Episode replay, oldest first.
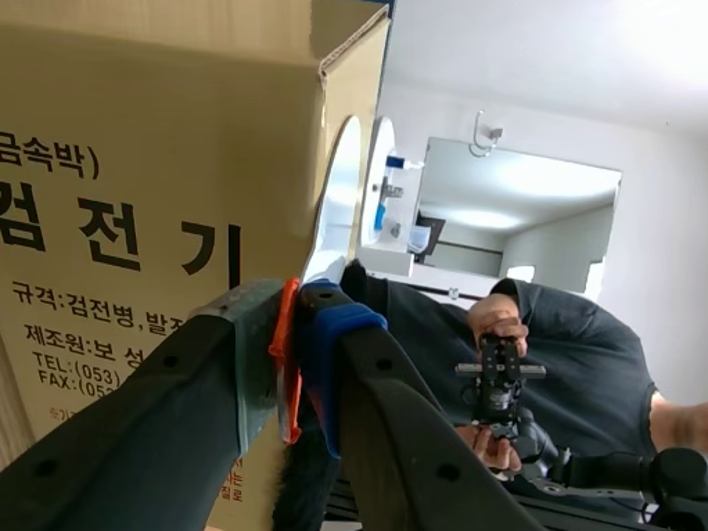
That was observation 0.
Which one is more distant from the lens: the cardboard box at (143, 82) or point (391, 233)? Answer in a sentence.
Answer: In terms of distance to the camera, between the cardboard box at (143, 82) and point (391, 233) the larger belongs to point (391, 233).
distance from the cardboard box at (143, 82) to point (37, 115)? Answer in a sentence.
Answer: distance from the cardboard box at (143, 82) to point (37, 115) is roughly 3.1 cm
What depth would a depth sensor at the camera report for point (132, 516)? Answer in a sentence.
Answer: From where the picture was taken, point (132, 516) is about 6.3 cm away.
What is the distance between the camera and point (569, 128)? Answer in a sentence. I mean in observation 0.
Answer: Seen from the camera, point (569, 128) lies at a depth of 256.1 cm.
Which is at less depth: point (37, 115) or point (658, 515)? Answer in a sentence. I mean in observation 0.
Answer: Comparing point (37, 115) with point (658, 515), the nearer to the camera is point (37, 115).
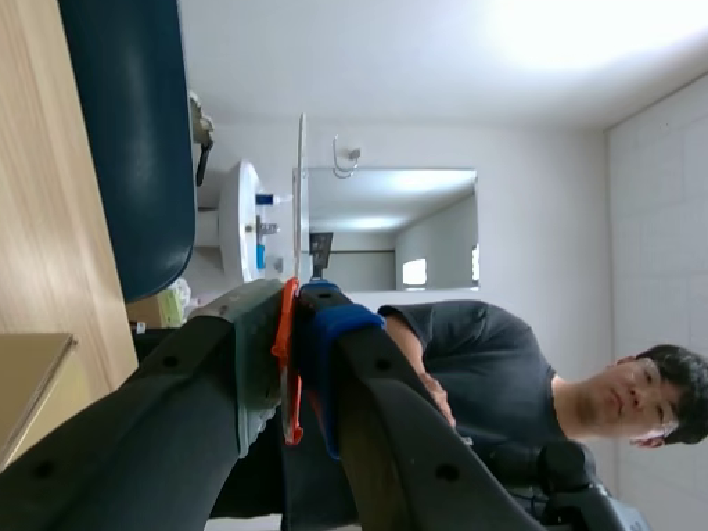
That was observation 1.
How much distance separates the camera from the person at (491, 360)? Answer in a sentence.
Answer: The person at (491, 360) has a depth from the camera of 113.1 cm.
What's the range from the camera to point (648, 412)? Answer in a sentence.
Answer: Along the camera's viewing axis, point (648, 412) is 100.6 cm out.
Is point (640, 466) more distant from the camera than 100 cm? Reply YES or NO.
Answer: YES
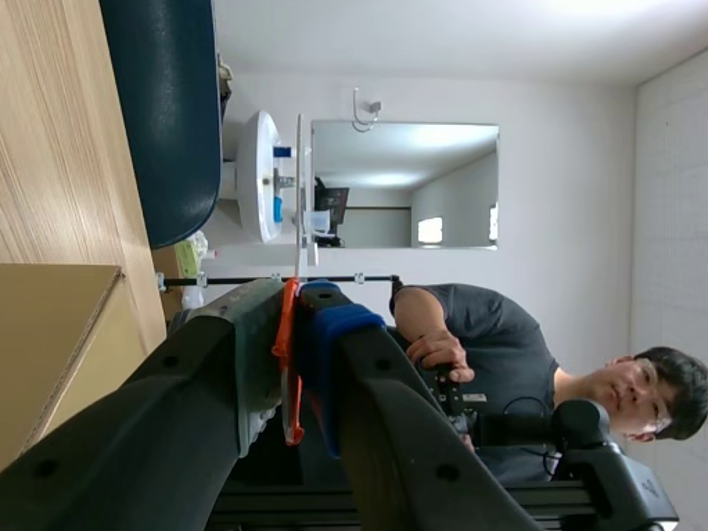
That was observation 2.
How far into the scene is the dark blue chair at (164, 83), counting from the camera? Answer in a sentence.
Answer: The z-distance from the camera to the dark blue chair at (164, 83) is 53.0 cm.
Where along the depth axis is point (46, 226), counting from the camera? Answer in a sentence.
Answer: Point (46, 226) sits 34.5 cm from the camera.
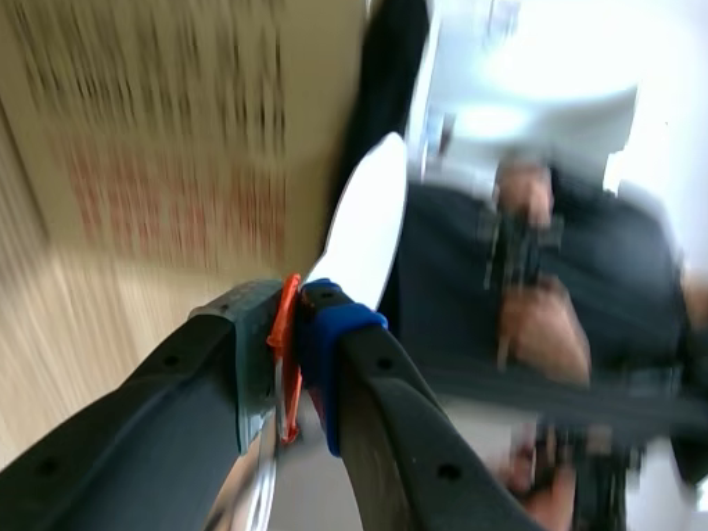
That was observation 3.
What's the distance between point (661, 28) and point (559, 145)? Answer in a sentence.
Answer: A string stretched from point (661, 28) to point (559, 145) would measure 63.8 cm.
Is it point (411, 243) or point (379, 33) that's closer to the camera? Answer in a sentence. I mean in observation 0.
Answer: Looking at point (411, 243) and point (379, 33), the camera sits closer to point (379, 33).
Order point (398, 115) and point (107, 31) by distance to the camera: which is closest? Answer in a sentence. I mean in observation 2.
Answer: For point (398, 115) versus point (107, 31), closer to the camera is point (107, 31).
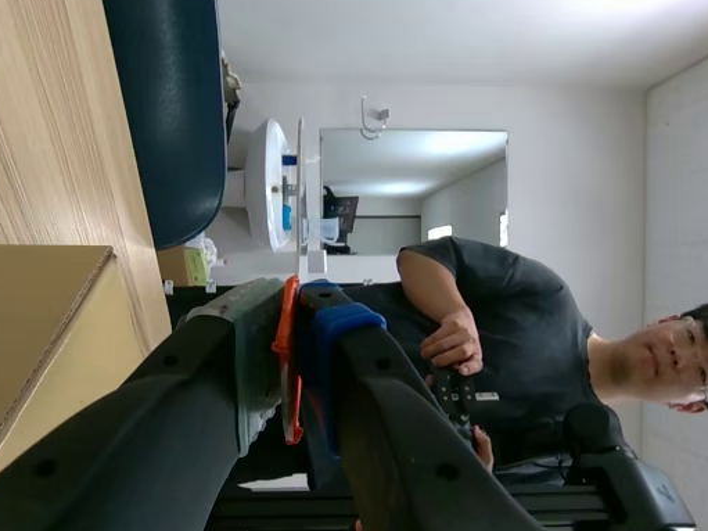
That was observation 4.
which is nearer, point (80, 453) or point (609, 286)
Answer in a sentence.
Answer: Of point (80, 453) and point (609, 286), nearest the camera position is point (80, 453).
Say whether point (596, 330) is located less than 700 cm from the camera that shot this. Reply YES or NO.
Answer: YES
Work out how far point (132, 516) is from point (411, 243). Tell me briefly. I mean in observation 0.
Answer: Straight-line distance, point (132, 516) to point (411, 243): 255.7 cm.
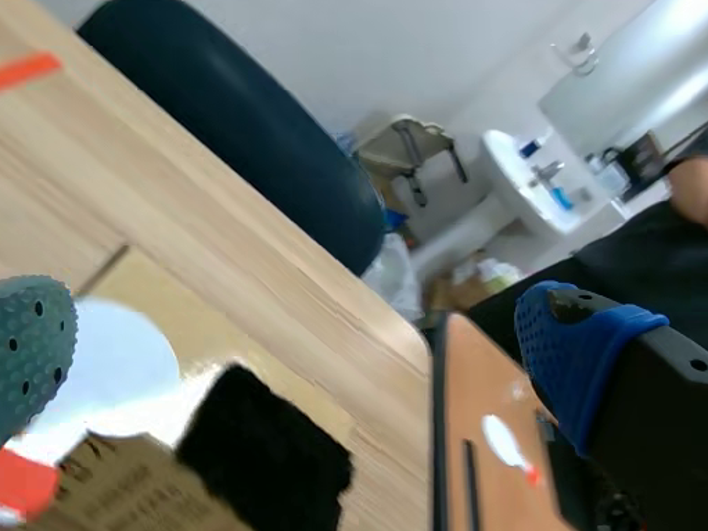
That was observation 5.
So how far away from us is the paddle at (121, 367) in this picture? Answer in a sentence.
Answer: The depth of the paddle at (121, 367) is 24.4 cm.
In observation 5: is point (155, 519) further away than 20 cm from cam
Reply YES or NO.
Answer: YES
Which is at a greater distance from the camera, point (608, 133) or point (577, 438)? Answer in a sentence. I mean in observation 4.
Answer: Of point (608, 133) and point (577, 438), the more remote from the camera is point (608, 133).
